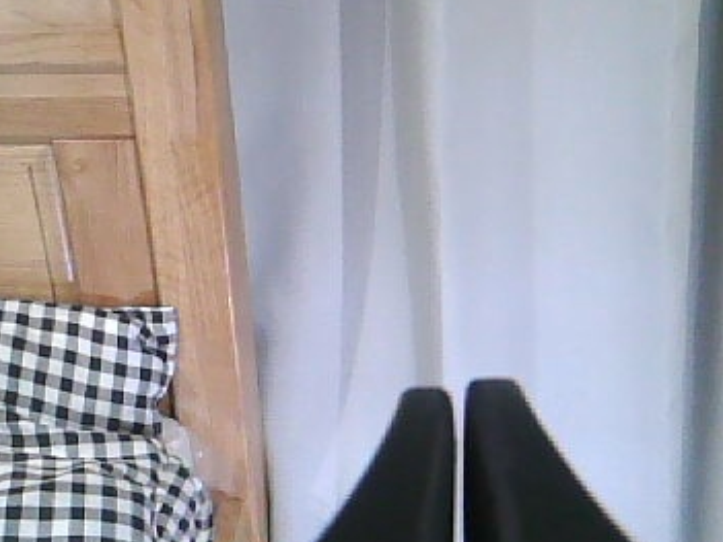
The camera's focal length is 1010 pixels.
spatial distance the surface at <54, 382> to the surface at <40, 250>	4.2 in.
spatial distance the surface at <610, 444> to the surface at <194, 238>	17.5 in.
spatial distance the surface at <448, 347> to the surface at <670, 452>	10.0 in.
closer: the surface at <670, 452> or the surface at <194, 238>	The surface at <194, 238>.
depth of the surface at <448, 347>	35.7 in.
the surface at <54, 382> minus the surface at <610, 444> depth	-5.6 in.
